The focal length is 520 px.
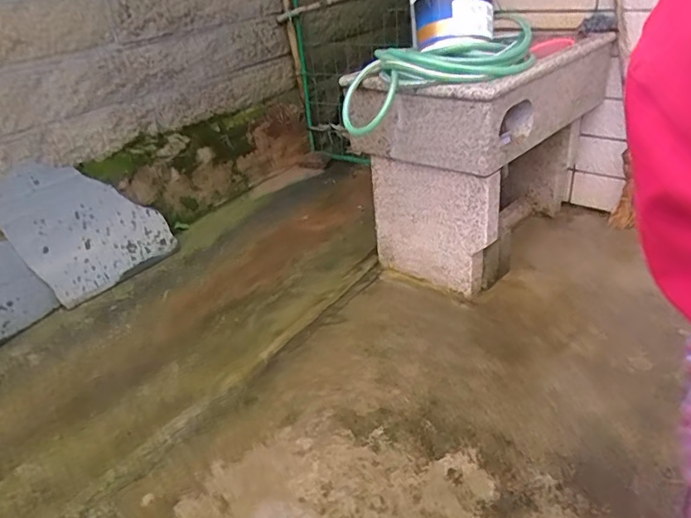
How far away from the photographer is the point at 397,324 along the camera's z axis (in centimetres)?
155.3

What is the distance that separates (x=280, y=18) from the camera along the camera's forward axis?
2.36m

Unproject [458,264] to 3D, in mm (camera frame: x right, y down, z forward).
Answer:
(348, 17, 1593)

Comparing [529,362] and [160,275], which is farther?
[160,275]

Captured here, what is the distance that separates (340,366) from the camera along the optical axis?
1.45 meters

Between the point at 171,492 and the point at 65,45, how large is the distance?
1.52 meters

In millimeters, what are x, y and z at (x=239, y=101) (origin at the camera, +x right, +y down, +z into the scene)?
(-480, -717, 2353)

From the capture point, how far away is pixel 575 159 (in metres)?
1.90

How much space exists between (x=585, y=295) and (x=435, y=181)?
62.2 cm

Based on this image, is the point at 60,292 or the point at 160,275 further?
the point at 160,275

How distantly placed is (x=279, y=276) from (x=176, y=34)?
1.04m

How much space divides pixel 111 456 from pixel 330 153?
1791 mm

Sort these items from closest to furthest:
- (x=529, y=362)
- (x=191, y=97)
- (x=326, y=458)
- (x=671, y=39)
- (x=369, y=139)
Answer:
1. (x=671, y=39)
2. (x=326, y=458)
3. (x=529, y=362)
4. (x=369, y=139)
5. (x=191, y=97)

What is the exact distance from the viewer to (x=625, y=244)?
1812mm

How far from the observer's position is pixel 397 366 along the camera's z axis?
142.5 centimetres

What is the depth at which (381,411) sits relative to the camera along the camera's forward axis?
1304mm

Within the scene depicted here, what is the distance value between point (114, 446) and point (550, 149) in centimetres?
169.8

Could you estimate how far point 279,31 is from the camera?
2.38m

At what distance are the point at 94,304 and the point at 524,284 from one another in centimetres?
150.0

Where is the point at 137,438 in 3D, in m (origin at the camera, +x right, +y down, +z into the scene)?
(-0.558, 0.480, 1.387)

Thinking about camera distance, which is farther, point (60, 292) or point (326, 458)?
point (60, 292)

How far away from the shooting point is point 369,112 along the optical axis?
60.22 inches

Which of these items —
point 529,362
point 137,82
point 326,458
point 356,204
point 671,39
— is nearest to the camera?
point 671,39
